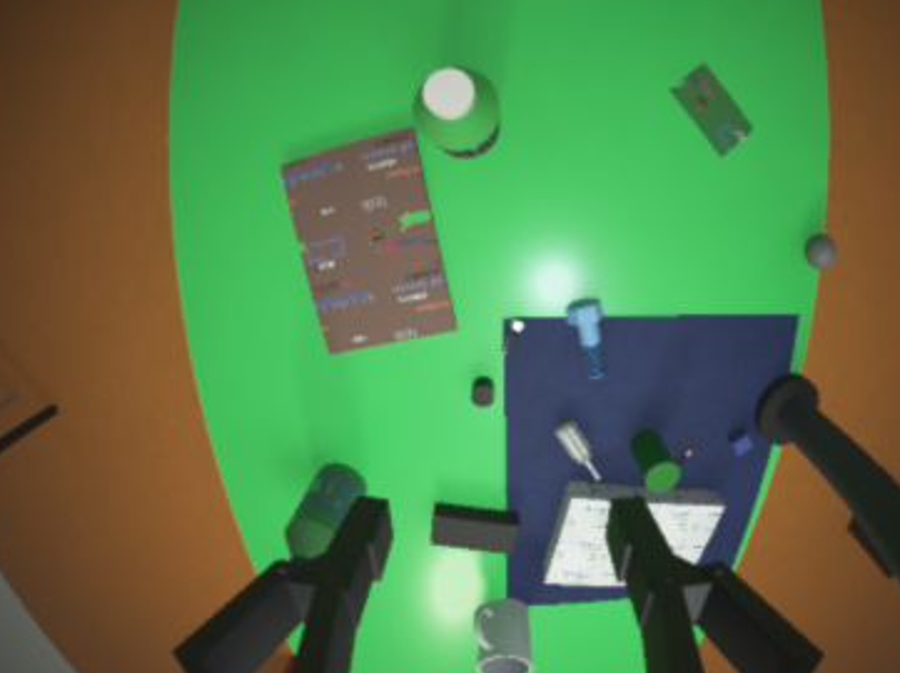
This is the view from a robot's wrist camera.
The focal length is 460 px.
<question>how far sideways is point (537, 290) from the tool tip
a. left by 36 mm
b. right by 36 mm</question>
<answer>b</answer>
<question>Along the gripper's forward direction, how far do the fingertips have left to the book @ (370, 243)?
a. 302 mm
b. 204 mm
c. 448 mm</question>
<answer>a</answer>
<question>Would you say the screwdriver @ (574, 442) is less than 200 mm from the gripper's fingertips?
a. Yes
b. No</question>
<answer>b</answer>
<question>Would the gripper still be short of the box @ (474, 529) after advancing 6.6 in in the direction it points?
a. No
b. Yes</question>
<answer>b</answer>
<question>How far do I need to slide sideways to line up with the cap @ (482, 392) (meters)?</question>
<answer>Left by 0.017 m.</answer>
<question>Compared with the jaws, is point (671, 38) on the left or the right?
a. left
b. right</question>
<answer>b</answer>
